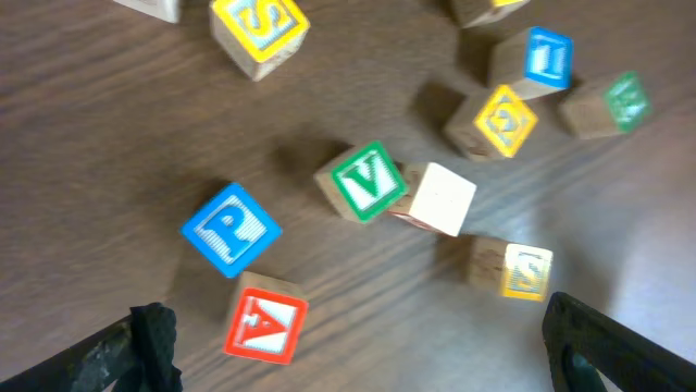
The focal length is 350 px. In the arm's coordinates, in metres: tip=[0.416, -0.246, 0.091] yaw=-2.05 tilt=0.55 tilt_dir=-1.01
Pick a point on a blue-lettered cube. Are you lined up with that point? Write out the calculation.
Blue-lettered cube: pixel (231, 230)
Where the gripper would land: (290, 260)
Offset right in the picture: about -0.031 m
Offset up in the picture: about 0.019 m
Picture right, in the arm's axes = (cos(yaw), sin(yaw)) = (cos(-2.05), sin(-2.05)) = (-0.461, -0.887)
Picture up, in the arm's axes = (-sin(yaw), cos(yaw)) = (0.887, -0.461)
Move = offset right * picture right + offset up * picture up = -0.031 * (-0.461, -0.887) + 0.019 * (0.887, -0.461) = (0.031, 0.019) m
Target = tip + move = (0.416, -0.246) + (0.031, 0.019) = (0.447, -0.227) m
Distance to move = sqrt(0.031^2 + 0.019^2) = 0.036 m
Lined up (within 0.02 m)? 0.036 >= 0.02, so no
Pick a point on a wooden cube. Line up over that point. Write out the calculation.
Wooden cube: pixel (436, 201)
Where the gripper would land: (290, 260)
Offset right in the picture: about 0.070 m
Offset up in the picture: about 0.033 m
Picture right, in the arm's axes = (cos(yaw), sin(yaw)) = (cos(-2.05), sin(-2.05)) = (-0.461, -0.887)
Picture up, in the arm's axes = (-sin(yaw), cos(yaw)) = (0.887, -0.461)
Move = offset right * picture right + offset up * picture up = 0.070 * (-0.461, -0.887) + 0.033 * (0.887, -0.461) = (-0.003, -0.077) m
Target = tip + move = (0.416, -0.246) + (-0.003, -0.077) = (0.413, -0.323) m
Distance to move = sqrt((-0.003)^2 + (-0.077)^2) = 0.077 m
Lined up to begin with (within 0.02 m)? 0.077 >= 0.02, so no
